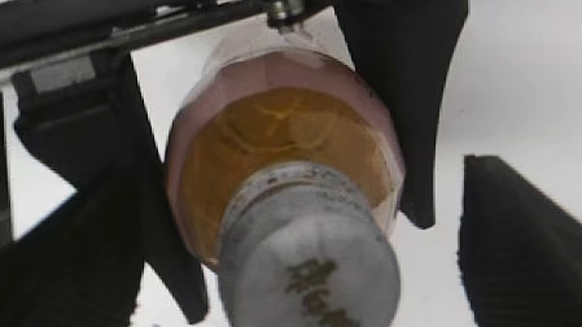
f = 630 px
Is the cap seen at [306, 288] at a distance of less than 2 inches from the tips of the gripper fingers? Answer yes or no.
Answer:
yes
